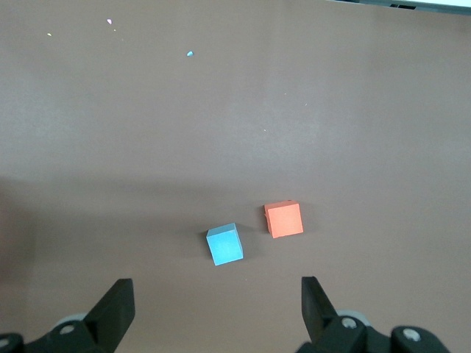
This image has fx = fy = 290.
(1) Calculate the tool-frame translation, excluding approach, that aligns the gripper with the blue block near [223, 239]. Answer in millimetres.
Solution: 13 millimetres left, 107 millimetres down.
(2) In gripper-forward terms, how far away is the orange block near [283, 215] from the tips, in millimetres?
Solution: Around 388 millimetres.
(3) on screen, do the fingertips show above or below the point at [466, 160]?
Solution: Below.
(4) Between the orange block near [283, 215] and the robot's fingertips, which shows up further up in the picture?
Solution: The orange block near [283, 215].
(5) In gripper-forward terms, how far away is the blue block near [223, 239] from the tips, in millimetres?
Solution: Around 388 millimetres.
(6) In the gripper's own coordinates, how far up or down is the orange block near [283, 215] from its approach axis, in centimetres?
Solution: 5.9 centimetres down.
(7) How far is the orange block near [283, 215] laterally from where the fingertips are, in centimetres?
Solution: 10.5 centimetres right.
